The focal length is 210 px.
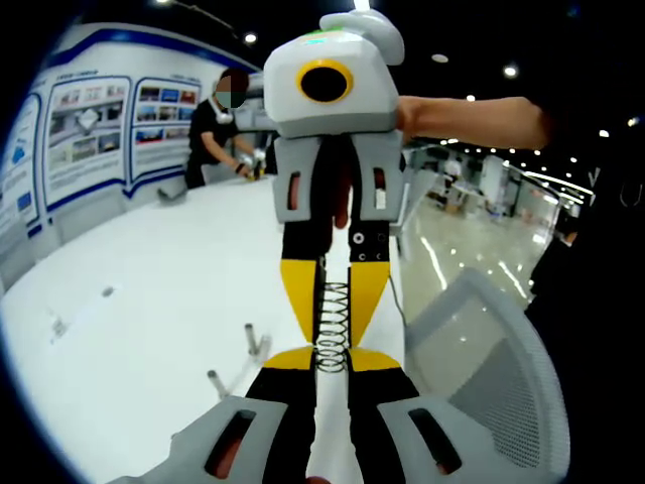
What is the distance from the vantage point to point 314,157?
0.402 feet

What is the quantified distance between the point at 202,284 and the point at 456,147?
22.207 feet

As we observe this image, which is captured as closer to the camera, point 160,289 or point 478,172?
point 160,289

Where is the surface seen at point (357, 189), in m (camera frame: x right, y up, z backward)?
(0.018, 0.033, -0.117)

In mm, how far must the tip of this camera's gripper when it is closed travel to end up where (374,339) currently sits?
237

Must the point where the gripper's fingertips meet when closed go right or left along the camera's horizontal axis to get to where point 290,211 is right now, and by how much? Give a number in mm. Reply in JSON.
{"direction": "left", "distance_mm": 23}

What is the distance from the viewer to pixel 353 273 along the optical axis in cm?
10.6

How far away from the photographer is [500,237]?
12.063 ft

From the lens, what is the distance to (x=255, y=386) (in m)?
0.065

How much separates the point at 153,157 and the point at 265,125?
4.530 ft

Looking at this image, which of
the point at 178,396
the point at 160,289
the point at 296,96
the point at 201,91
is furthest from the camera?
the point at 201,91

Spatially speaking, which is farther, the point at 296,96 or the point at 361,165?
the point at 361,165

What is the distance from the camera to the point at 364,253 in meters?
0.108

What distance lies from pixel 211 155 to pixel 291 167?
4.804ft

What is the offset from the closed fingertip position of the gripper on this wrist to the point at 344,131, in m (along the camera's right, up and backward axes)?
(0.008, 0.130, -0.003)

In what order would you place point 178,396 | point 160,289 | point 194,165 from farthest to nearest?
point 194,165, point 160,289, point 178,396

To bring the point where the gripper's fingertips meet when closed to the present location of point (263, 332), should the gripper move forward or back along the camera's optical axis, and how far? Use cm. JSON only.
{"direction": "forward", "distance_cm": 19.3}

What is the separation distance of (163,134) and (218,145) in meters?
1.234

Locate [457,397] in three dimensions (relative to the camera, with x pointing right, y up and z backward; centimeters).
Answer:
(18.3, -21.0, -20.0)

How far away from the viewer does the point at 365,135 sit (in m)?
0.119

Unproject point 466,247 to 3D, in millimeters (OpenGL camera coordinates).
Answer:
(2365, -10, -3055)

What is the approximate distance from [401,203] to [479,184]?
6576 mm

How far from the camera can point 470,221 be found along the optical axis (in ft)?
14.293

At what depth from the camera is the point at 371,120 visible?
0.347 ft

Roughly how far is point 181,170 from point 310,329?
2.748 meters

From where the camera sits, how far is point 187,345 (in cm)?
25.0

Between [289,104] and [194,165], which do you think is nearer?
[289,104]
